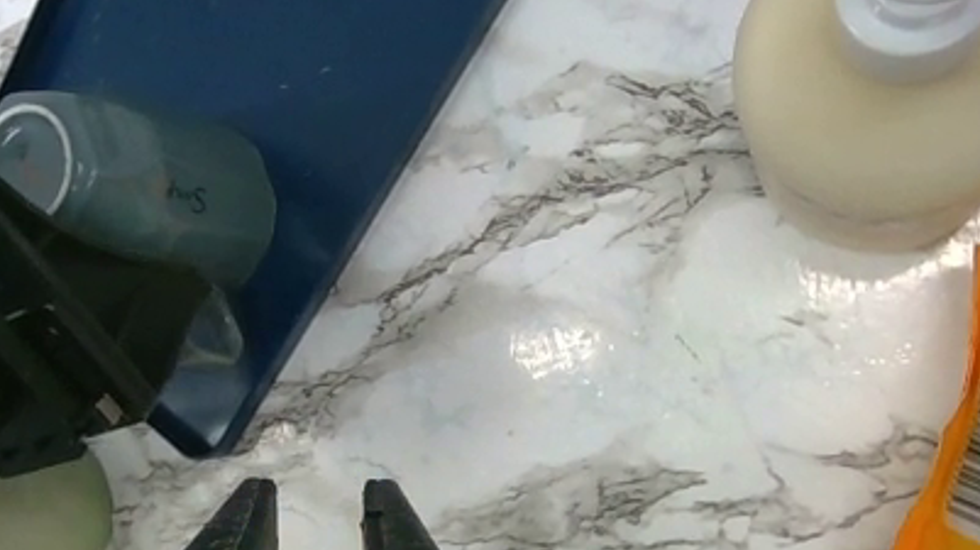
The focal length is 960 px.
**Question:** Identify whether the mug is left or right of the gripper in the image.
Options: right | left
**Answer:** left

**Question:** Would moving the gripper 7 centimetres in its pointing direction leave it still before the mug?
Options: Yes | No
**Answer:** Yes

